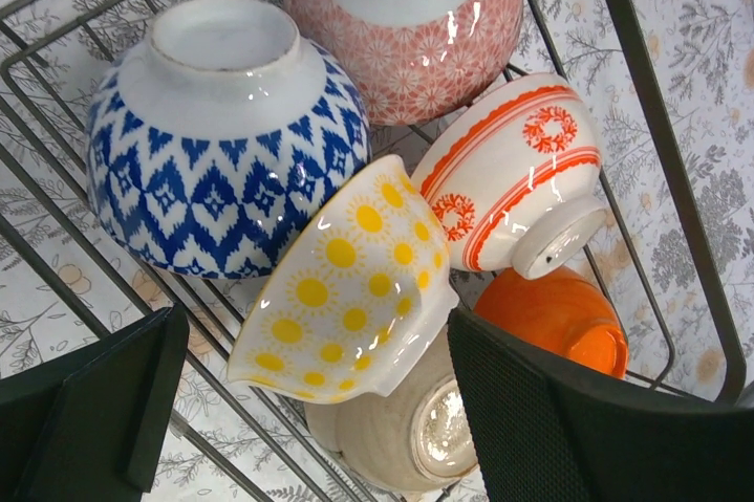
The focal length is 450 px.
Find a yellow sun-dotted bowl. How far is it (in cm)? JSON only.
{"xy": [357, 300], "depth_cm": 15.1}
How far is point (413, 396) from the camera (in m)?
0.219
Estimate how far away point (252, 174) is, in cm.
14.0
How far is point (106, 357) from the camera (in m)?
0.097
